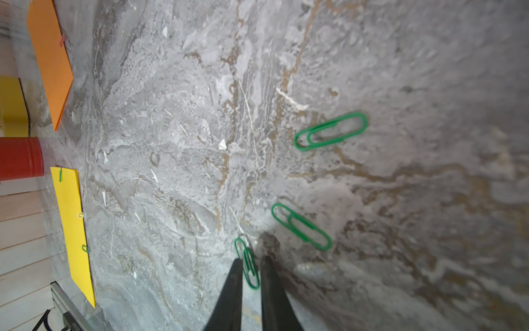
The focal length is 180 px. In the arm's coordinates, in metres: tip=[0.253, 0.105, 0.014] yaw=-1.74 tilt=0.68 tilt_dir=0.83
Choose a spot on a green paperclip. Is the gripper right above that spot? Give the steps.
Green paperclip: at (248, 265)
Going straight down, the gripper lands at: (261, 262)
Error right in the picture ≈ -0.008 m
Error up in the picture ≈ -0.004 m
Picture right, in the arm's axes = (cos(yaw), sin(yaw)) = (cos(-1.74), sin(-1.74)) = (-0.168, -0.986)
Picture up, in the arm's axes = (-sin(yaw), cos(yaw)) = (0.986, -0.168)
Move = error right × picture right + error up × picture up = -0.008 × (-0.168, -0.986) + (-0.004) × (0.986, -0.168) = (-0.003, 0.009) m
New position = tip + move = (0.253, 0.105) + (-0.003, 0.009) = (0.250, 0.114) m
Distance to move = √((-0.003)² + 0.009²) = 0.009 m
Lined up (within 0.02 m)? 0.009 < 0.02, so yes
